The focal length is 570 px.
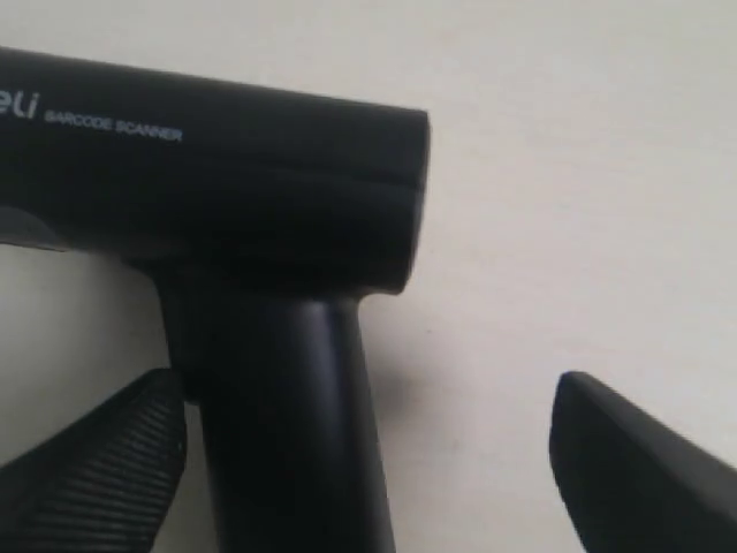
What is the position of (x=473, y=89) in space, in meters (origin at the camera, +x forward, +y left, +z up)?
(0.169, -0.032, 0.049)

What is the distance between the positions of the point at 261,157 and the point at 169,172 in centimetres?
1.7

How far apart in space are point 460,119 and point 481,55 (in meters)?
0.021

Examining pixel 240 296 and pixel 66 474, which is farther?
pixel 240 296

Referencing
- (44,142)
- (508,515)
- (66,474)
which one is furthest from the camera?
(508,515)

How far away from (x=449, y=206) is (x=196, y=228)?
0.259 ft

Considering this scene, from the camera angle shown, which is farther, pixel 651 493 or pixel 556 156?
pixel 556 156

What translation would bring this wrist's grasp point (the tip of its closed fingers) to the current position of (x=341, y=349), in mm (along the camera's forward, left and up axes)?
(-6, 5, 13)

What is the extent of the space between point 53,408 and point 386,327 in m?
0.087

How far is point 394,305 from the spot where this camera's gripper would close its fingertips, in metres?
0.040

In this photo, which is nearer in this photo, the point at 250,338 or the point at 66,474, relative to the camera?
the point at 66,474

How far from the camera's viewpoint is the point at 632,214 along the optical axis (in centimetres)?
15.9

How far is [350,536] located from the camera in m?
0.108

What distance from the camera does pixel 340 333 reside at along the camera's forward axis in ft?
0.376

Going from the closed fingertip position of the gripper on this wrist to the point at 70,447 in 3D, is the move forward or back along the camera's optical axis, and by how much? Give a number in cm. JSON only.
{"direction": "back", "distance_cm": 3.6}

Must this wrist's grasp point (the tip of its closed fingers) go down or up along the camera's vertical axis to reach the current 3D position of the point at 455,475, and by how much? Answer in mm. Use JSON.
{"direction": "down", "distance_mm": 25}

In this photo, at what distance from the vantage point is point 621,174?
0.162 metres

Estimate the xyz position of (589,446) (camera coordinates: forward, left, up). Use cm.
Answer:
(10.3, -4.0, -3.5)

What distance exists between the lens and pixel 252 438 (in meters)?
0.109

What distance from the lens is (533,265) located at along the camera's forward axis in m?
0.157

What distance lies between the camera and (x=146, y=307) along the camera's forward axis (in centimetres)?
15.0

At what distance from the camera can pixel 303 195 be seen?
104mm

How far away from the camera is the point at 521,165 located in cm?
16.3

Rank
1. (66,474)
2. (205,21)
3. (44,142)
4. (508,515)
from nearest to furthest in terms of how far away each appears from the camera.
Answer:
(66,474)
(44,142)
(508,515)
(205,21)

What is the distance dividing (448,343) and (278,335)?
59 mm

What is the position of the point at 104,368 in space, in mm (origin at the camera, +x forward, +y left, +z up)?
(147, 67, -29)

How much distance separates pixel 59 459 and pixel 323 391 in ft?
0.151
